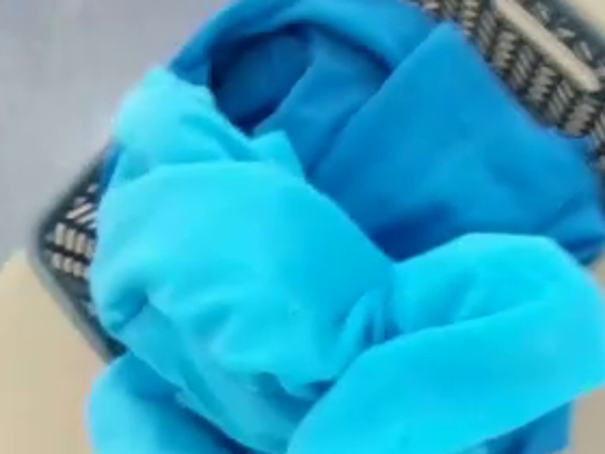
> Find the distance between the tops @ (335, 266) and the camera. Give it in inches. Roughly is fine.
12
> What is the direct line distance between the tops @ (335, 266) and the basket @ (571, 37) in inches? Roughly is fine.
8
> Tell me how far into the scene the surface at (601, 245) sits, measured from the camera. Give it in inches. Roughly is fine.
14
> What's the z-distance of the basket @ (571, 37) from the camera in inches? Roughly is fine.
16
